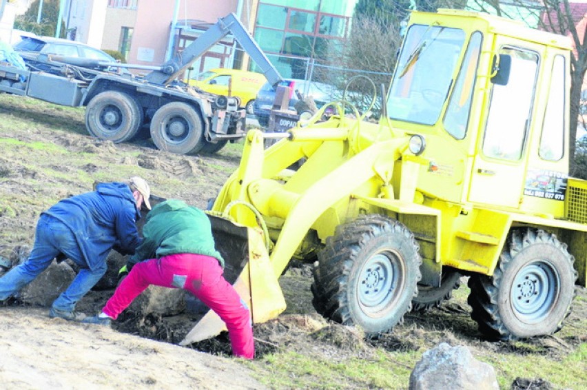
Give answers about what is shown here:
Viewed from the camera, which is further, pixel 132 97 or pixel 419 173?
pixel 132 97

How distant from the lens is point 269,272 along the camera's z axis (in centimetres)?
684

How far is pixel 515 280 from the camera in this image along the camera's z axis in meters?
7.99

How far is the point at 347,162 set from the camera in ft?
24.3

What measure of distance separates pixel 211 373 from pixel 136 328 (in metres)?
1.29

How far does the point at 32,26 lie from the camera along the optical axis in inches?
1766

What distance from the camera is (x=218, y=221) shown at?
719 cm

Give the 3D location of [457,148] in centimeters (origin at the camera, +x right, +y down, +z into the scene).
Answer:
(149, -42, 773)

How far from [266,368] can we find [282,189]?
187 centimetres

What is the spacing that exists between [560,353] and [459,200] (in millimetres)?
1749

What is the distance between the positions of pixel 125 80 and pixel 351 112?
206 inches

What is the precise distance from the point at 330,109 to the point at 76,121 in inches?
242

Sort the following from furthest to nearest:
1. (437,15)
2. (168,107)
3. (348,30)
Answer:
(348,30), (168,107), (437,15)

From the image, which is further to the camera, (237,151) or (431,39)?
(237,151)

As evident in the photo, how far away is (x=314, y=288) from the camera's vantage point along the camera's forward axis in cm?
718

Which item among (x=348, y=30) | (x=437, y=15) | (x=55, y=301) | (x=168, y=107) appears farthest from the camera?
(x=348, y=30)

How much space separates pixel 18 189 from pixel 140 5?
3065 centimetres

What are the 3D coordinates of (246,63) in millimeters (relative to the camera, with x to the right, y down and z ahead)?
(-2017, -5609, 36531)

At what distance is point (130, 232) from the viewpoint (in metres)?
6.86

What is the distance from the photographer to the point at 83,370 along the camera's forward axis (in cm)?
524

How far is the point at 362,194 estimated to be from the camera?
764 centimetres

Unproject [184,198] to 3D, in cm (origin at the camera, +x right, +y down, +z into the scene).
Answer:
(-166, 6, 1304)

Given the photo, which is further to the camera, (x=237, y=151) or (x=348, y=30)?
(x=348, y=30)
